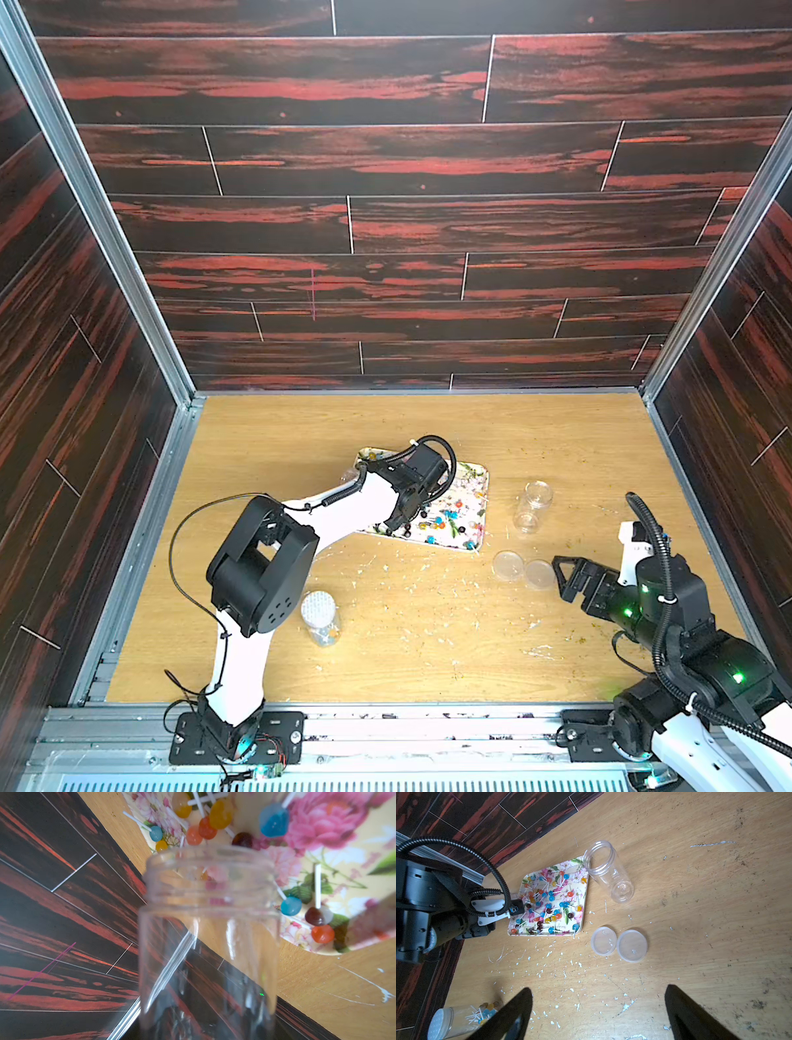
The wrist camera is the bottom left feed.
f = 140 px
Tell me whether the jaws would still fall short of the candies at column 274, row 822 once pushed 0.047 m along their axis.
No.
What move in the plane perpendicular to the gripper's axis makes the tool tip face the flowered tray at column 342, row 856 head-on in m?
Right 0.069 m, up 0.082 m.
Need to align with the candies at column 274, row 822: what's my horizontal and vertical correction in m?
Right 0.036 m, up 0.097 m.
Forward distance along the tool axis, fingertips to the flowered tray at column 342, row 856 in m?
About 0.011 m.
